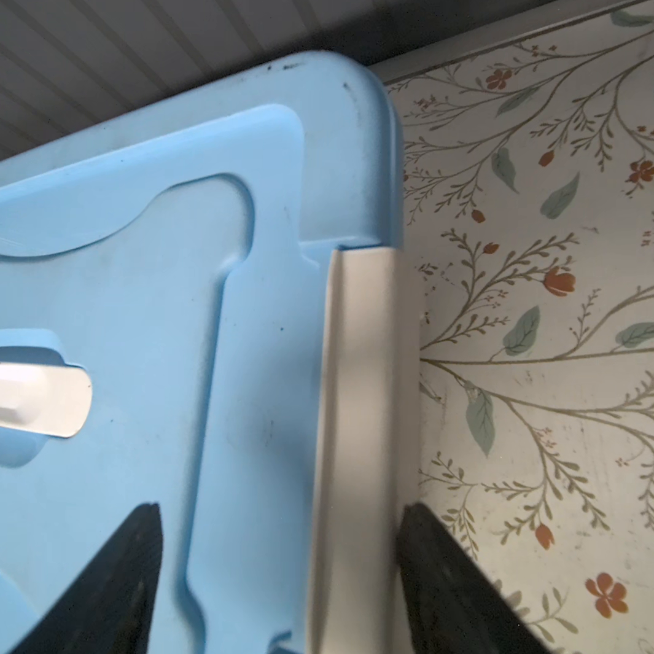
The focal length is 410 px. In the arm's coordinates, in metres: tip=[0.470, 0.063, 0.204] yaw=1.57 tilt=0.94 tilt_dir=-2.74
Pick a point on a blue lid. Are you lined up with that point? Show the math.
Blue lid: pixel (128, 253)
Where the gripper would land, going straight down: (294, 522)
Offset right in the image ≈ -0.069 m
Offset up in the image ≈ 0.084 m
Image right, in the arm's axes = (cos(yaw), sin(yaw)) = (cos(1.57), sin(1.57)) = (0.001, 1.000)
Image up, in the arm's axes = (-sin(yaw), cos(yaw)) = (-1.000, 0.001)
Move = offset right × image right + offset up × image up = -0.069 × (0.001, 1.000) + 0.084 × (-1.000, 0.001) = (-0.084, -0.069) m
Target = tip + move = (0.470, 0.063) + (-0.084, -0.069) = (0.386, -0.006) m
Length of the move = √((-0.084)² + (-0.069)²) = 0.109 m
Lined up (within 0.02 m)? 0.109 ≥ 0.02, so no
